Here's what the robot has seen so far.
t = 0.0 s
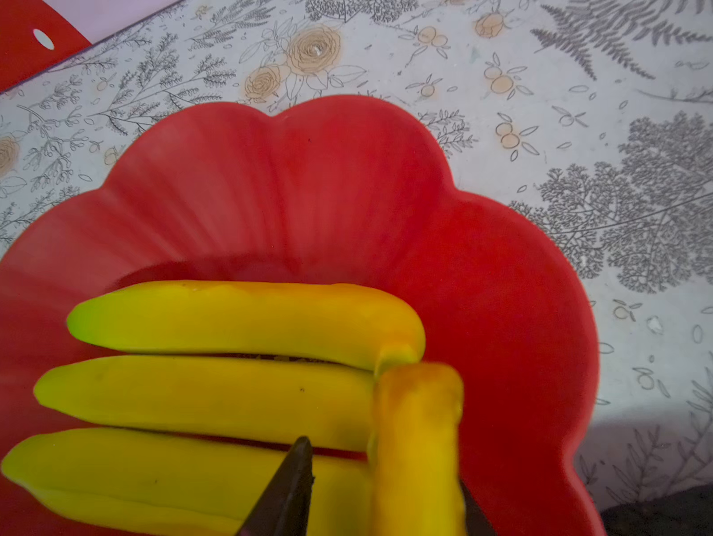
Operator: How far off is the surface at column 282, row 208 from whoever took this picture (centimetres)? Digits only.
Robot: 15.3
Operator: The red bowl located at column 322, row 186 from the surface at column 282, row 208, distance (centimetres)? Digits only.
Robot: 2.4
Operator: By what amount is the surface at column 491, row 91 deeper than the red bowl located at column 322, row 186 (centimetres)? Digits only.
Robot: 3.0
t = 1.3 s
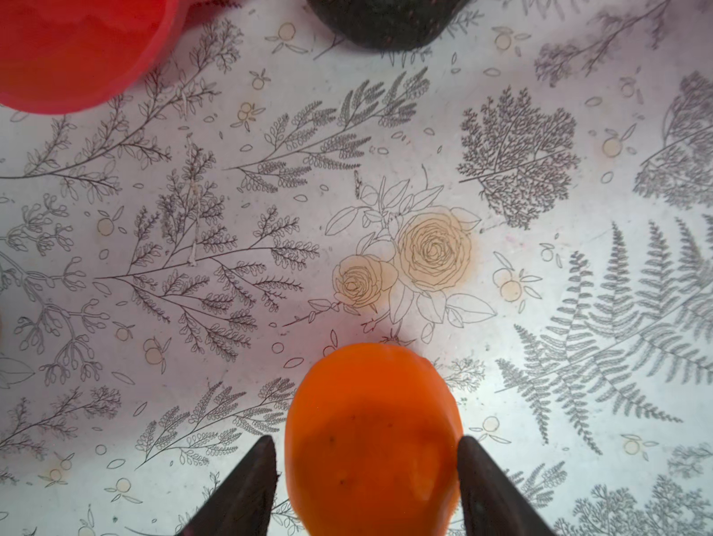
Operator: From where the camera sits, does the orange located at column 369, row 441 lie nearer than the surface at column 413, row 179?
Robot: Yes.
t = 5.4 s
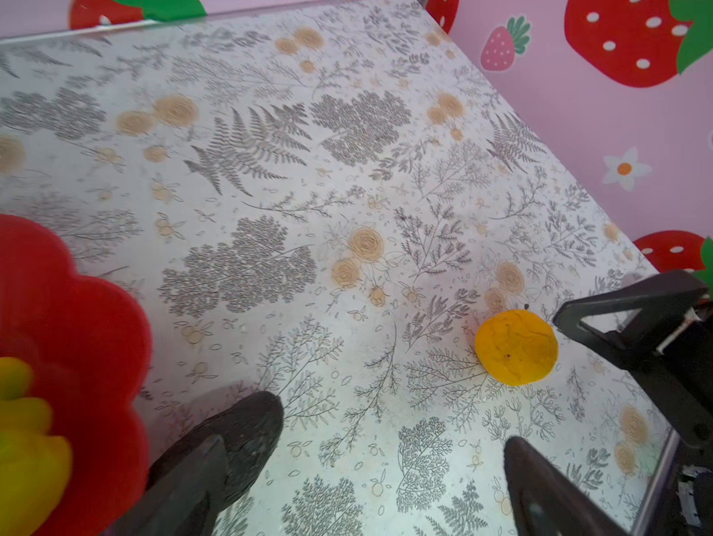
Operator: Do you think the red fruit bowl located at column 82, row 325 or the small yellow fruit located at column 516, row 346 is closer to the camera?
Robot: red fruit bowl
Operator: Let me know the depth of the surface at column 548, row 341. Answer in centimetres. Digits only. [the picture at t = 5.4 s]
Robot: 25.6
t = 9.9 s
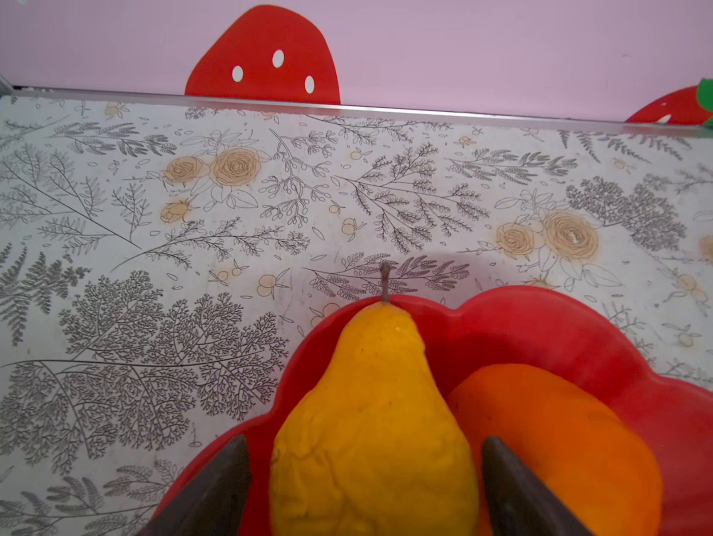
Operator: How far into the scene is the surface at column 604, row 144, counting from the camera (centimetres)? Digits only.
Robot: 25.4
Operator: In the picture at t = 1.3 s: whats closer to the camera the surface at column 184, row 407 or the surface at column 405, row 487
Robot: surface at column 405, row 487
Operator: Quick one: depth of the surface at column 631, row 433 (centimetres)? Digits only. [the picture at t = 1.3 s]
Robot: 14.6
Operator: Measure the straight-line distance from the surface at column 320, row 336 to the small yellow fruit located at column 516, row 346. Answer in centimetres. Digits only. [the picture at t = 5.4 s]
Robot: 17.8
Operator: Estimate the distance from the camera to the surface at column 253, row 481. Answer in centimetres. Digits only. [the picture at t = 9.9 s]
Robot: 10.7
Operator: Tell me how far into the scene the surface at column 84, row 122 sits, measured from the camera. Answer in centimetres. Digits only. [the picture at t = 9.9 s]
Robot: 27.5
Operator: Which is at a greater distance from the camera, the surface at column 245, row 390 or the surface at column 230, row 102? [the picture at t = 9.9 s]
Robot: surface at column 230, row 102
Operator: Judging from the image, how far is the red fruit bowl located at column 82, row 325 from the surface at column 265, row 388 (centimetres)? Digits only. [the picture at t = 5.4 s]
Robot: 13.2
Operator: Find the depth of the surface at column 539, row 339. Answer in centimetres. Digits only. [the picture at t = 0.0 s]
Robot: 9.2
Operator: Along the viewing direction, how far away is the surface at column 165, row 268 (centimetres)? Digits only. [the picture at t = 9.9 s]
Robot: 20.7
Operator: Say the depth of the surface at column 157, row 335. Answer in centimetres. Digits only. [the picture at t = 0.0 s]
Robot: 12.7
